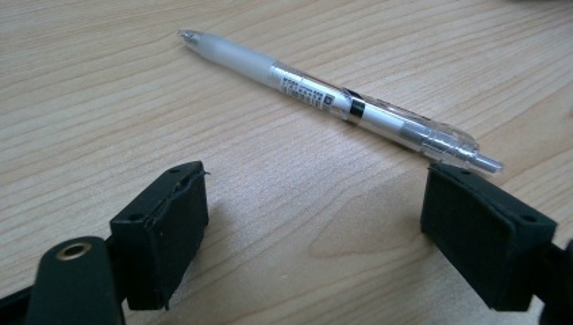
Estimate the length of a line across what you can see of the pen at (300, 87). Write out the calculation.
True size ≈ 14.6 cm
Edge pixels: (185, 44), (502, 165)
Apparent size = √((502 − 185)² + (165 − 44)²) = 339 px
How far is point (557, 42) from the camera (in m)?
0.15
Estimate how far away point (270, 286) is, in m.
0.10
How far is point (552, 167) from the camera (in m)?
0.12
